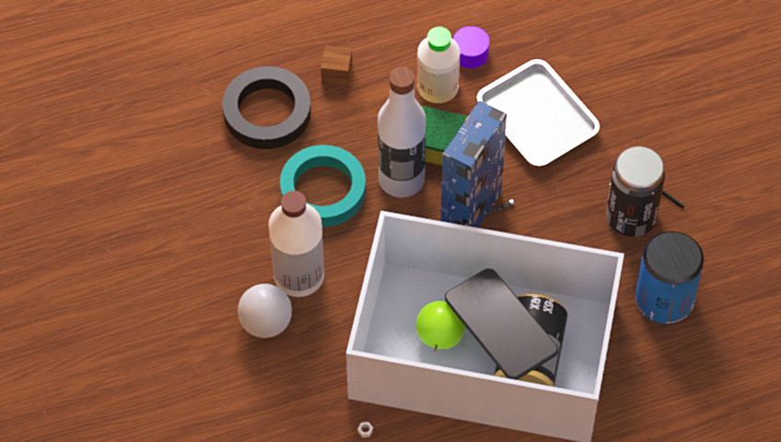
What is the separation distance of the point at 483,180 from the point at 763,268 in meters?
0.379

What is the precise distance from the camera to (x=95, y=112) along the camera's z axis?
9.831 feet

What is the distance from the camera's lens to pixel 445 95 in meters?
2.990

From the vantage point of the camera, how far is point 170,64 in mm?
3036

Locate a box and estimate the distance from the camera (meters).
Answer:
(473, 167), 2.743 meters

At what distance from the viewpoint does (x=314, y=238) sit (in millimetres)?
2752

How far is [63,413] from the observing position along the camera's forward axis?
2.771m

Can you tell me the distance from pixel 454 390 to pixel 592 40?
599mm

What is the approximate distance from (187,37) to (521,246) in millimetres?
591

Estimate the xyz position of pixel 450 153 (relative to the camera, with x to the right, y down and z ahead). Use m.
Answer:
(0.073, -0.082, 2.742)

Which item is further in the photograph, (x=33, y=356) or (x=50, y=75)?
(x=50, y=75)

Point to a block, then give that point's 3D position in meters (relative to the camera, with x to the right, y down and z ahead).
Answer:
[336,65], at (-0.071, -0.204, 2.990)

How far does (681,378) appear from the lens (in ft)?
9.165

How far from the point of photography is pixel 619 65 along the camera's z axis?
303.3 cm

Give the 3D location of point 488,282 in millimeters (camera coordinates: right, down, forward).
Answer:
(120, 75, 2779)

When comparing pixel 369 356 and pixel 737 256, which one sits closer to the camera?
pixel 369 356

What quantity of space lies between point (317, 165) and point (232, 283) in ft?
0.664

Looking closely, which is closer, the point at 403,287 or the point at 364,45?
the point at 403,287

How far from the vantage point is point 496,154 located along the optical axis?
9.242 feet
